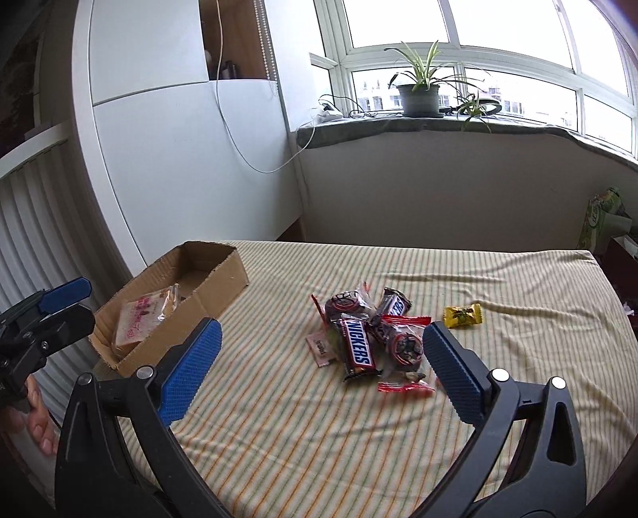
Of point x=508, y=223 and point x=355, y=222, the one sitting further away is point x=355, y=222.
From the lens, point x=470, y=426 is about 5.5in away.
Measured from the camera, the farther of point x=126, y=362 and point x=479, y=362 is point x=126, y=362.
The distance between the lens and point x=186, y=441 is 6.3in.
